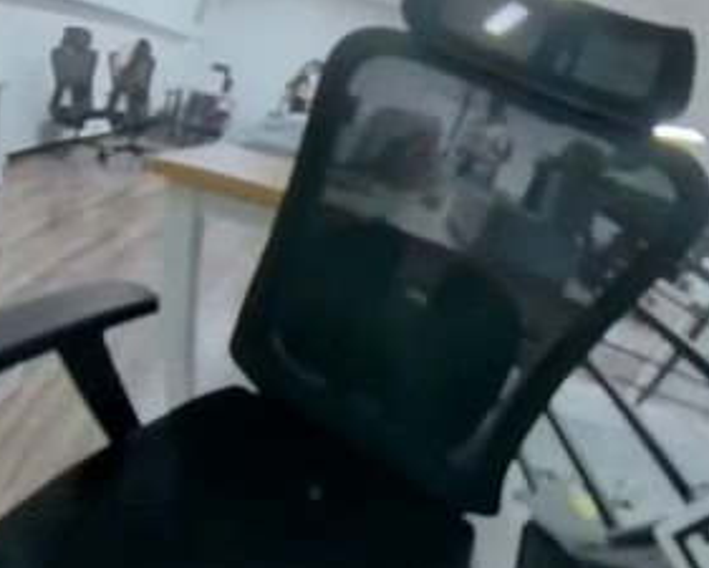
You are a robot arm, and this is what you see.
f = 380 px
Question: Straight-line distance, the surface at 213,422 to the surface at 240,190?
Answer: Roughly 33.4 cm in a straight line.

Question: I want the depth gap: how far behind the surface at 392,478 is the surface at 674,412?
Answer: Approximately 149.5 cm.

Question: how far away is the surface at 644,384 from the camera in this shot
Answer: I'd estimate 188.4 cm.

